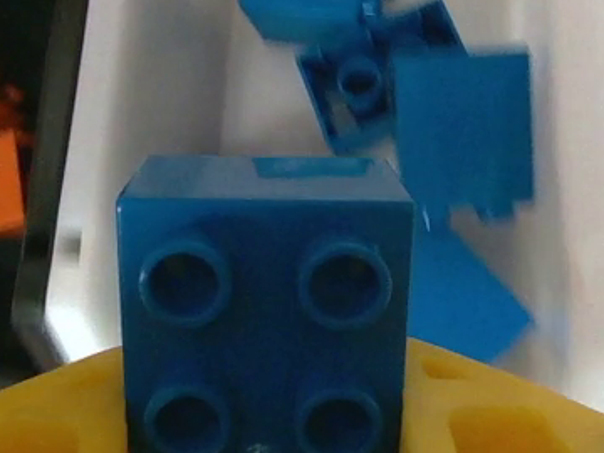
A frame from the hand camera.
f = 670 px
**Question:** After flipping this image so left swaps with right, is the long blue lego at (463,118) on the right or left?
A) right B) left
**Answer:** B

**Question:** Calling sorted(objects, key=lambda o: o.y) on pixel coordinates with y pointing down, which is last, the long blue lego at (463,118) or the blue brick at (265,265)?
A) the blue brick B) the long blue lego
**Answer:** A

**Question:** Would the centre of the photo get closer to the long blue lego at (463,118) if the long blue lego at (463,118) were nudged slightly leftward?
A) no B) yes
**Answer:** B

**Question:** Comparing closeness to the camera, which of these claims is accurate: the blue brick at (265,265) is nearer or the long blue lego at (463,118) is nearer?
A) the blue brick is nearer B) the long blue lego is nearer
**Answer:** A

